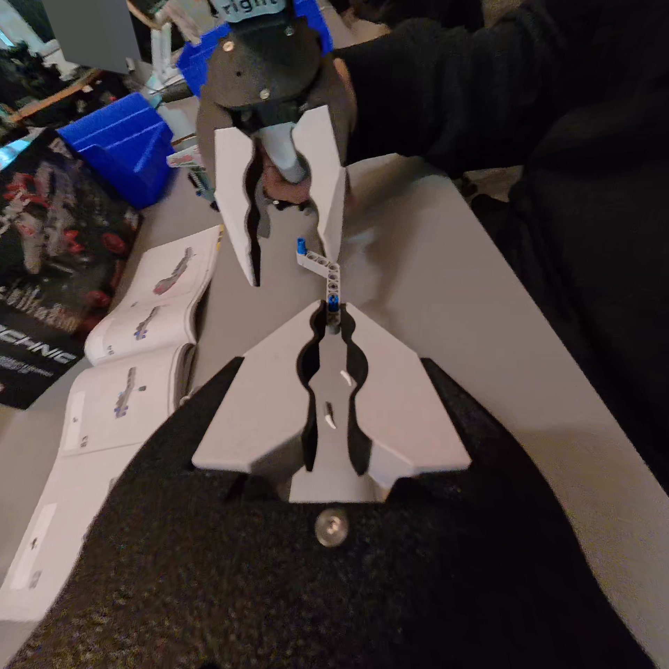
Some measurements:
Input: The grey table at (452, 325) — depth in inches?
Output: roughly 8.2 inches
Input: What's the depth of the Lego box at (43, 253) in this frame in inches?
Output: roughly 11.8 inches
Input: Which is the more faraway one, the bent grey Lego beam at (325, 269) or the surface at (459, 271)?
Output: the surface at (459, 271)
Input: For this image, determine the depth of the surface at (369, 483). (Unit: inches)
Output: roughly 6.7 inches
